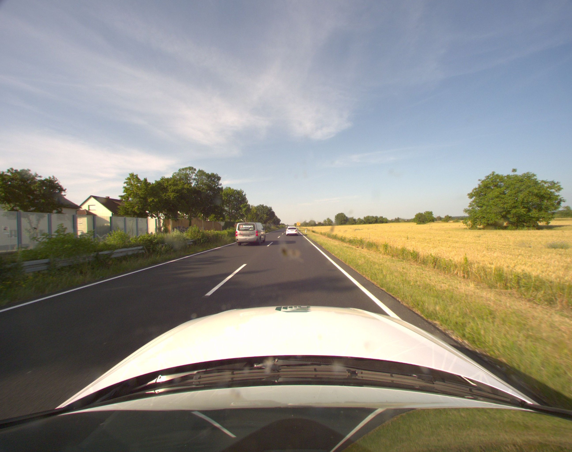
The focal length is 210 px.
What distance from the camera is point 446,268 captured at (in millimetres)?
9683

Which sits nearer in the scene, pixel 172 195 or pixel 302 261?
pixel 302 261

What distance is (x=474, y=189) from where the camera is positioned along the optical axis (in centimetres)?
3866

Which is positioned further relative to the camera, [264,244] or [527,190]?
[527,190]

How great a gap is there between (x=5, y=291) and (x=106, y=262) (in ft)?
11.3

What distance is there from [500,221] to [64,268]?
49.0 m

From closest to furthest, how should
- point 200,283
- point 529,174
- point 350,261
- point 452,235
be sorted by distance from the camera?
point 200,283
point 350,261
point 452,235
point 529,174

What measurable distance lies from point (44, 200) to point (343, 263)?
30254 mm

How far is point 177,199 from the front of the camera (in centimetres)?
3872

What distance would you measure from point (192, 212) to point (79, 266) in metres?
47.7

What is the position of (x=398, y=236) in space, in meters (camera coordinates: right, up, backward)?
(14.43, -1.52, -28.39)

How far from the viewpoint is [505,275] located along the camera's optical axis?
7290 millimetres

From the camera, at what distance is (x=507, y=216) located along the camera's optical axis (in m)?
35.3

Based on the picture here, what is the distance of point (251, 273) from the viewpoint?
703 centimetres

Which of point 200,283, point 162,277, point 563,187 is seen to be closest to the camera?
point 200,283

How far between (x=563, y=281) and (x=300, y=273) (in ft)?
22.9

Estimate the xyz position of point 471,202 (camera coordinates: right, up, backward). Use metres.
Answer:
(34.61, 4.12, -40.73)

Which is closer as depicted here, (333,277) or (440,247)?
(333,277)

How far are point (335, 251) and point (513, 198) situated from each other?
132 ft

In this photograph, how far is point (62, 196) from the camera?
2175 cm

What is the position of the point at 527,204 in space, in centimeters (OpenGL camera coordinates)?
(3642, 299, -3281)

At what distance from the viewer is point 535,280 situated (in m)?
6.25

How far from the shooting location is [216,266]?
27.7ft
